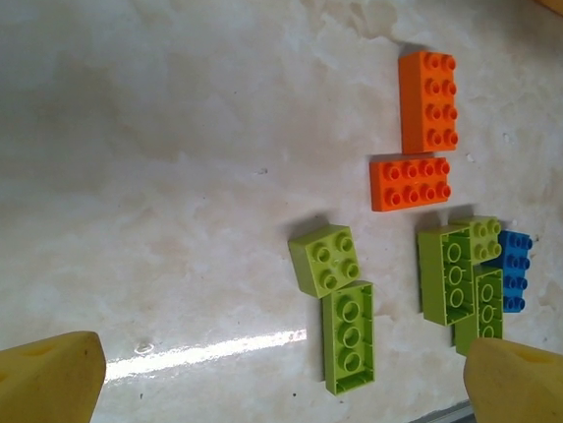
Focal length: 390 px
If only the gripper can be moved, which way, right or left, should it go in the camera image to line up with the orange lego located at <424, 72>? right
Does the orange lego located at <424, 72> come after or before the image centre in a right-to-left scan? before
